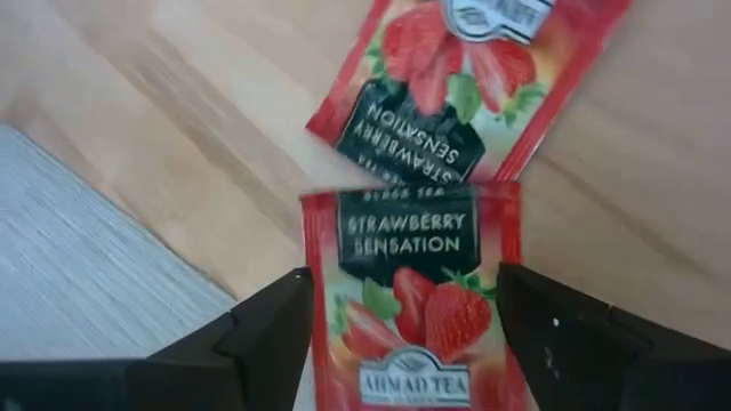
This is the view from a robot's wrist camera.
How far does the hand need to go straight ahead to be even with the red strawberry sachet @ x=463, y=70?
About 1.0cm
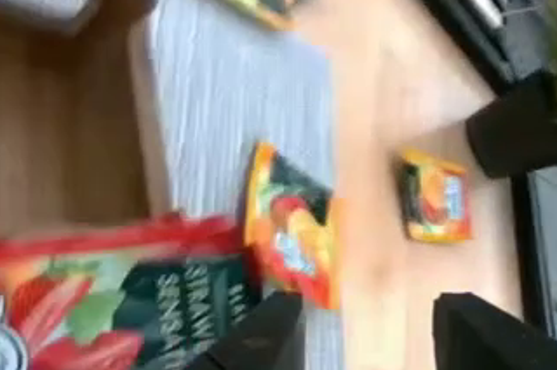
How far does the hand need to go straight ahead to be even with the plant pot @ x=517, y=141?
About 36.5cm
